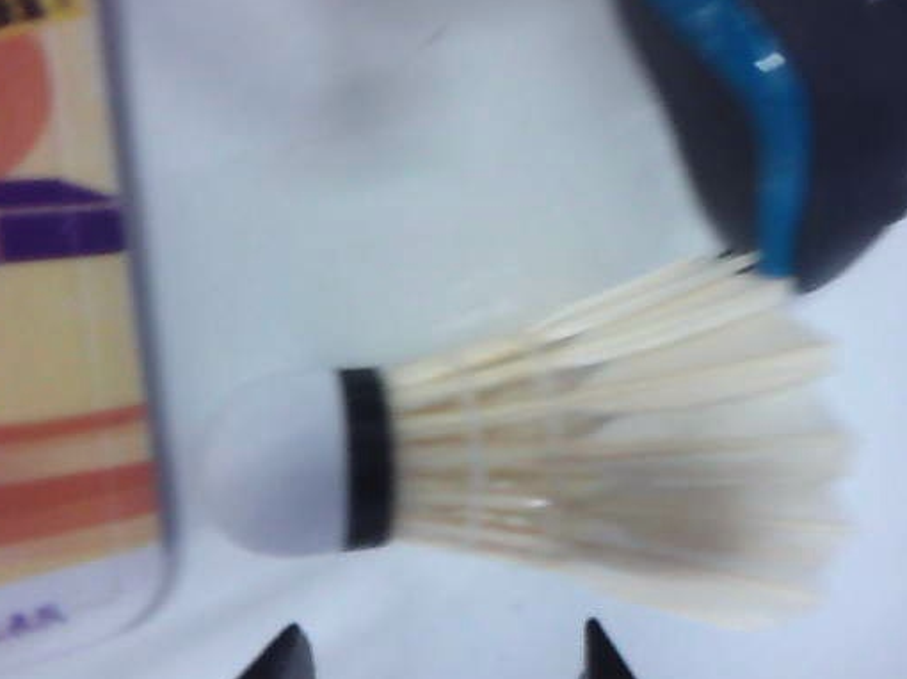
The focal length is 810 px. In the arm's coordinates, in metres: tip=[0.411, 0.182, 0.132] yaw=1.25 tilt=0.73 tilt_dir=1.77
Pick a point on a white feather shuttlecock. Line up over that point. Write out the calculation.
White feather shuttlecock: at (511, 434)
Going straight down, the gripper lands at: (301, 492)
Gap right in the picture ≈ 0.035 m
Gap up in the picture ≈ 0.006 m
Picture right, in the arm's axes = (cos(yaw), sin(yaw)) = (cos(1.25), sin(1.25)) = (0.315, 0.949)
Picture up, in the arm's axes = (-sin(yaw), cos(yaw)) = (-0.949, 0.315)
Move = gap right × picture right + gap up × picture up = 0.035 × (0.315, 0.949) + 0.006 × (-0.949, 0.315) = (0.005, 0.035) m
New position = tip + move = (0.411, 0.182) + (0.005, 0.035) = (0.416, 0.217) m
Length of the move = √(0.005² + 0.035²) = 0.035 m
Lined up before the move (within 0.02 m)? 0.035 ≥ 0.02, so no
